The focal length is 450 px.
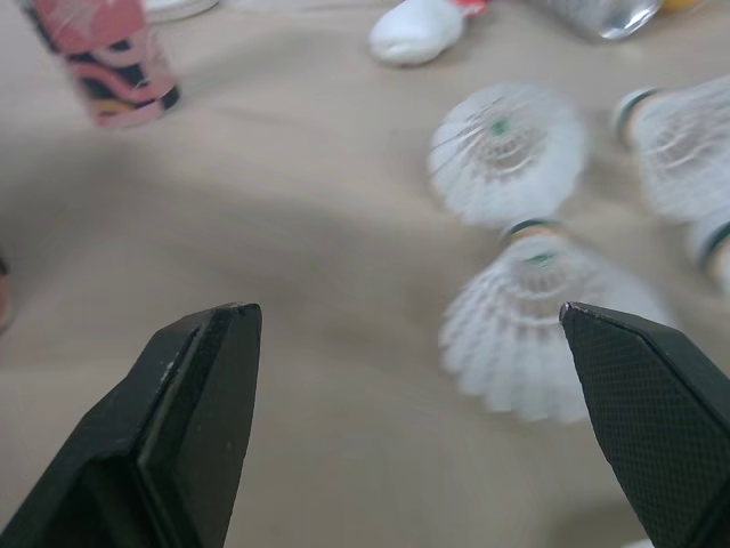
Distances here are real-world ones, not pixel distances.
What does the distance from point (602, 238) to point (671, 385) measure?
0.481ft

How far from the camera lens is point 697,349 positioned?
2.80 inches

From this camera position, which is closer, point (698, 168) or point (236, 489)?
point (236, 489)

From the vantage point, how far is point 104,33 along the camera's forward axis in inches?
10.62

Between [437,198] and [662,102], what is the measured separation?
0.119 metres

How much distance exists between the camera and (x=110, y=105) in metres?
0.297

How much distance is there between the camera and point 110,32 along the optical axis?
0.891 ft

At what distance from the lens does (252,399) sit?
3.60 inches

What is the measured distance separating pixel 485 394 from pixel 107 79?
11.80 inches

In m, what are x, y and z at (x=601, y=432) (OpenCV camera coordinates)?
(0.045, 0.030, 0.086)

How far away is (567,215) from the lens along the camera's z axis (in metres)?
0.208

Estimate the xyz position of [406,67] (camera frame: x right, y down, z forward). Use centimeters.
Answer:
(2.9, -15.3, 32.7)

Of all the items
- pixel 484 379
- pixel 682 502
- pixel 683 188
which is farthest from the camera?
pixel 683 188

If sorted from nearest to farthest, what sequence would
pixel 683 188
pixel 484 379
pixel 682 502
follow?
pixel 682 502, pixel 484 379, pixel 683 188

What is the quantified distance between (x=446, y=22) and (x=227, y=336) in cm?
32.0

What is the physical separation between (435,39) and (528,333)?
9.76 inches

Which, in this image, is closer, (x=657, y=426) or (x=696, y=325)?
(x=657, y=426)

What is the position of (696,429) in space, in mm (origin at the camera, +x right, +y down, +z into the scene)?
(46, 21, 61)

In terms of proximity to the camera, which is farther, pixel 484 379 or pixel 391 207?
pixel 391 207

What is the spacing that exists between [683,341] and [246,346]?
0.256 ft

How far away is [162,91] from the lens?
0.309m

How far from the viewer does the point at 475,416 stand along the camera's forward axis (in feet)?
0.456

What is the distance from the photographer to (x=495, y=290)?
0.565 feet
